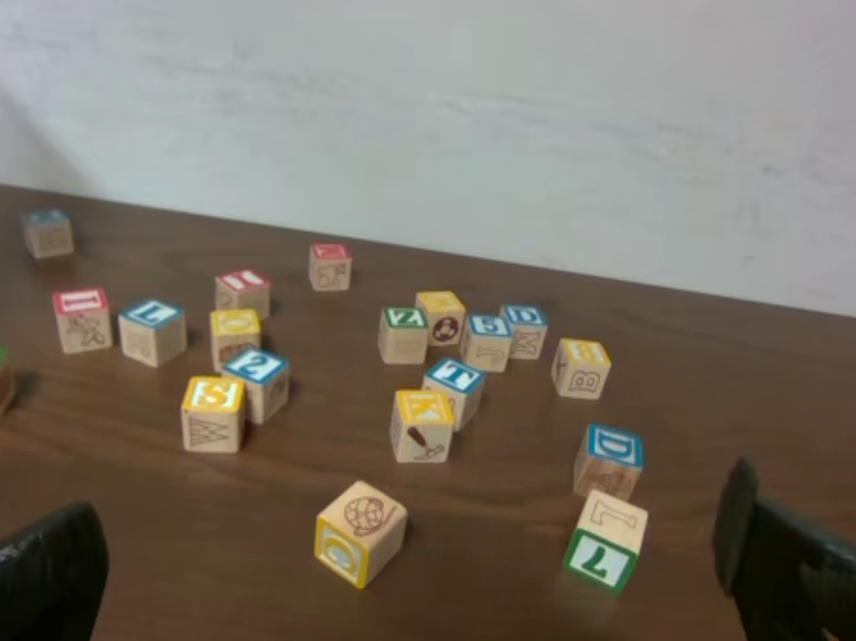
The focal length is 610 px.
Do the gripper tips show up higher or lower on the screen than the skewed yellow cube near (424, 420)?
lower
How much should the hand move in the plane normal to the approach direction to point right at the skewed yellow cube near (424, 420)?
right: 8 millimeters, down: 112 millimeters
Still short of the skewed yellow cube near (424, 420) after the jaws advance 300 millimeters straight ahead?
no
